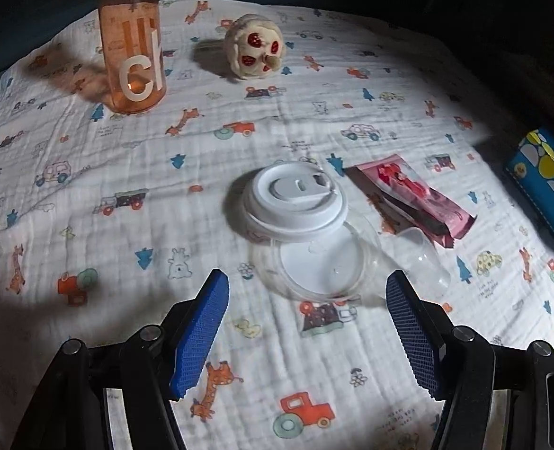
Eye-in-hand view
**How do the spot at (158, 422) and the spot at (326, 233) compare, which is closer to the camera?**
The spot at (158, 422)

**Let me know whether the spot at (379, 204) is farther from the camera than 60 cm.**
No

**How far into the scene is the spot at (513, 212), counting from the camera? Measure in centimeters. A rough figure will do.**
About 31 cm

